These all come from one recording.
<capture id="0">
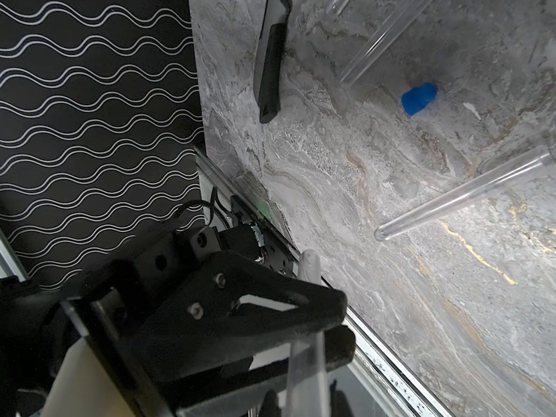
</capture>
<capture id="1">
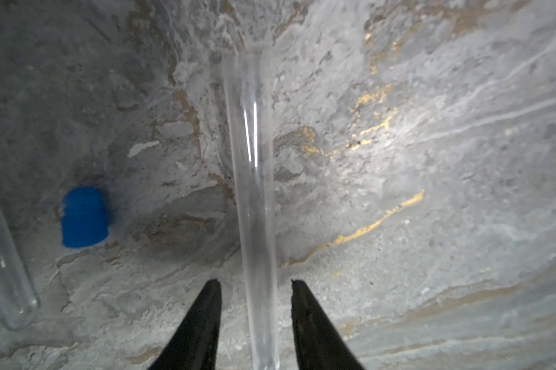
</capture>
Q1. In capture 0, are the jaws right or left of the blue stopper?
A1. Left.

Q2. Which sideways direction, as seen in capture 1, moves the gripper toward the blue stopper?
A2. Left.

